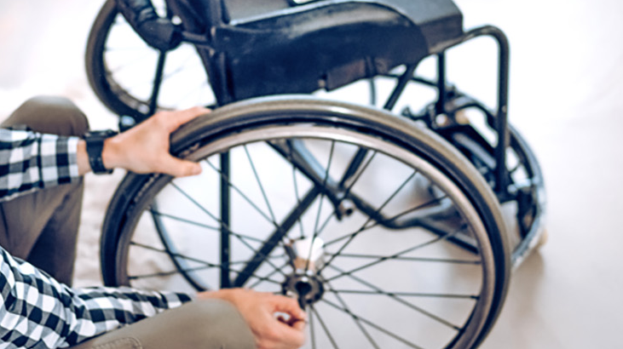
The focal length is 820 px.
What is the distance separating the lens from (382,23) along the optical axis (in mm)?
1406

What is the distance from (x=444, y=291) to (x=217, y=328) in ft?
2.78

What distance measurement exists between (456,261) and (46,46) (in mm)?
1470

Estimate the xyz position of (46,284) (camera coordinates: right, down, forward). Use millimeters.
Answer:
(-378, 157, 1148)

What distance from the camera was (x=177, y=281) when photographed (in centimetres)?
195

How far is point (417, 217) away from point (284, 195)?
363 millimetres

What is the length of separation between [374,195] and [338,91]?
46 centimetres

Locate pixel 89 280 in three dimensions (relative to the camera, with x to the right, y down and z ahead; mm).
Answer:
(-524, 251, 1909)

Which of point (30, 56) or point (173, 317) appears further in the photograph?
point (30, 56)

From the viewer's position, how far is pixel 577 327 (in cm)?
186

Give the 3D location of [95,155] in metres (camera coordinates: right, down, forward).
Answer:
(-0.37, -0.03, 1.37)

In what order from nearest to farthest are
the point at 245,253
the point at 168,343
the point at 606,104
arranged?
the point at 168,343 < the point at 245,253 < the point at 606,104

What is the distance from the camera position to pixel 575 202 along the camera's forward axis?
2.11 meters

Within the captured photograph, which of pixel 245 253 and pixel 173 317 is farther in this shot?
pixel 245 253

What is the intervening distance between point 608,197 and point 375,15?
102cm

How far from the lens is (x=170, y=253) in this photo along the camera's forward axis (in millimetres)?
1812

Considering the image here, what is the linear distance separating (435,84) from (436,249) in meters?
0.40

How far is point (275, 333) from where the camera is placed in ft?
4.29

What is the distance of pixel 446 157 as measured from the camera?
130 cm

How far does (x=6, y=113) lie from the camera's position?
2.26m

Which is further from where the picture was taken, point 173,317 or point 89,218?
point 89,218

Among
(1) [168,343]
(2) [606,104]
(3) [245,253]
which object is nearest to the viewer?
(1) [168,343]

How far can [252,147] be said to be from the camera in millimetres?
2265
